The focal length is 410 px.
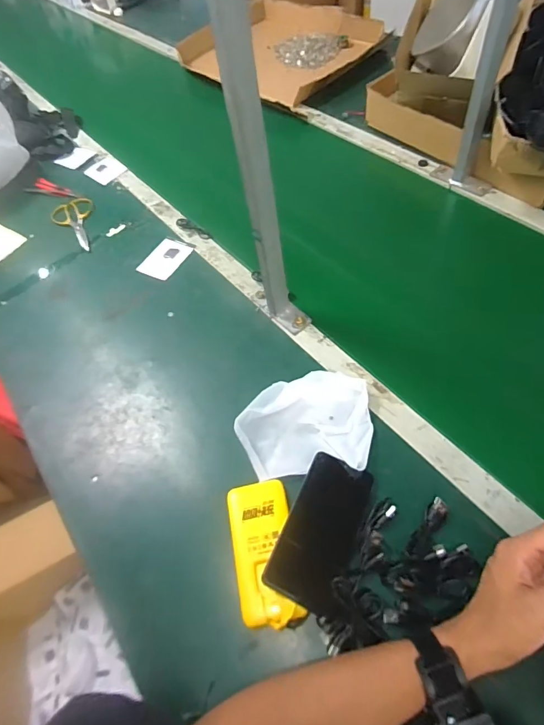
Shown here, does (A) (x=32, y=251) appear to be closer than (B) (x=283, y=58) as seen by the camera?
Yes

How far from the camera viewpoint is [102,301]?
0.701 metres

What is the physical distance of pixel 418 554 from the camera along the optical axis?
1.468ft

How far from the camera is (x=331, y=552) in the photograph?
469mm

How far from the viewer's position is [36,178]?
2.946ft

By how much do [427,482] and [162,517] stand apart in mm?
316

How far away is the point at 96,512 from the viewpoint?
0.516 meters

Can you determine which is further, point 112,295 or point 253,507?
point 112,295

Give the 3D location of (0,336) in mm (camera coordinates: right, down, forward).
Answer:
(-453, -44, 670)

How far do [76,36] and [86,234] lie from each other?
1381 millimetres

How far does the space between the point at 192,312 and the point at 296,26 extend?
1.009 m

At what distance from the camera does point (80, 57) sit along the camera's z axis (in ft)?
5.209

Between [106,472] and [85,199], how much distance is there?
1.957 feet

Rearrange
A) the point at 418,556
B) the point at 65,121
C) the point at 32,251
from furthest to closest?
the point at 65,121, the point at 32,251, the point at 418,556

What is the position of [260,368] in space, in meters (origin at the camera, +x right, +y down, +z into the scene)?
(-0.018, 0.007, 0.609)

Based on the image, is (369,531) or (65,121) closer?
(369,531)

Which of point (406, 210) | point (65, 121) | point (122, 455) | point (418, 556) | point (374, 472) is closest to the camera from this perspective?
point (418, 556)

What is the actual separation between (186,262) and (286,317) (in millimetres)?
230

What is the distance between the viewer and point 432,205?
0.841m

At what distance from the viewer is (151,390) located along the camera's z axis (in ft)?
1.968

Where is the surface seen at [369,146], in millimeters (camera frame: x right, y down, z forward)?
(201, -452, 844)

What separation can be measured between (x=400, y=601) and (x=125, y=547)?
0.305 m

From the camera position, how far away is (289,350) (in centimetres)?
61.2
